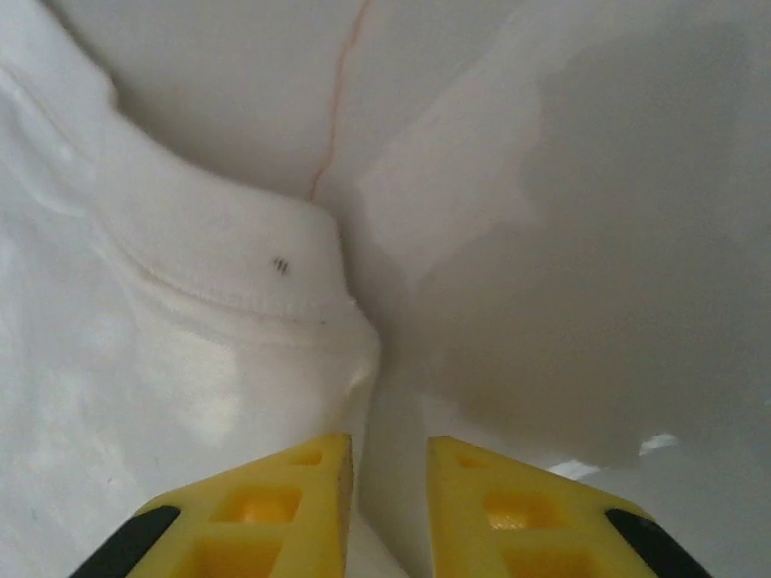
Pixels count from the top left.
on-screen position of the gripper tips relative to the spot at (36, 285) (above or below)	Below.
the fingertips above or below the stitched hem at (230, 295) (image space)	Below.
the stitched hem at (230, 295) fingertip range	5 centimeters.
